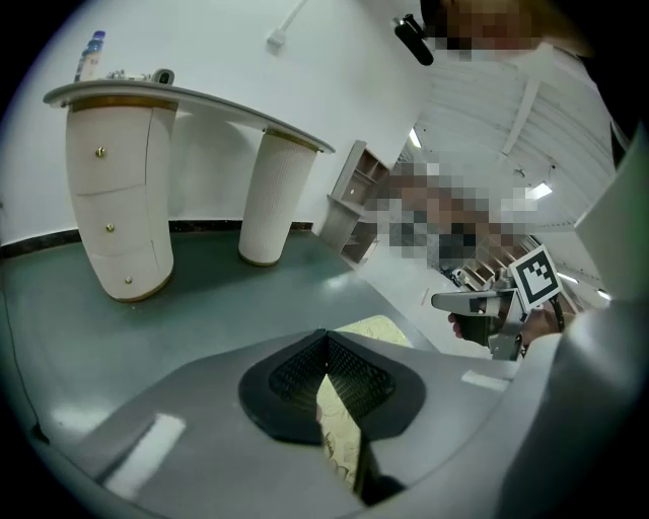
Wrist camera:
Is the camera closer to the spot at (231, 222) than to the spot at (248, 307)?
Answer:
No
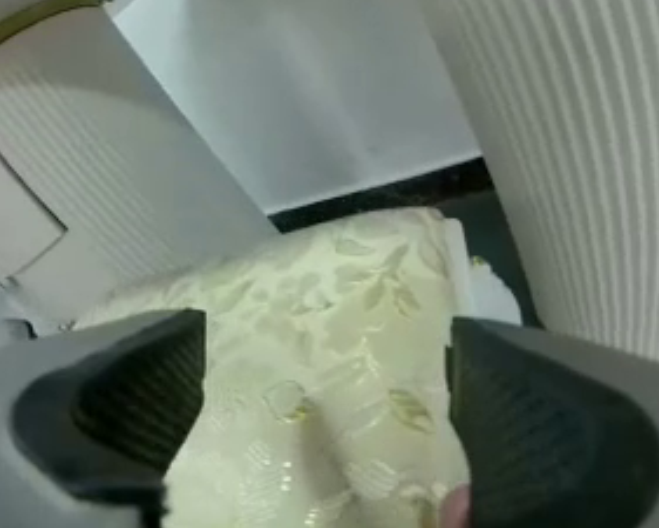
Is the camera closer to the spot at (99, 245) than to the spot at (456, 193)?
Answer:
Yes
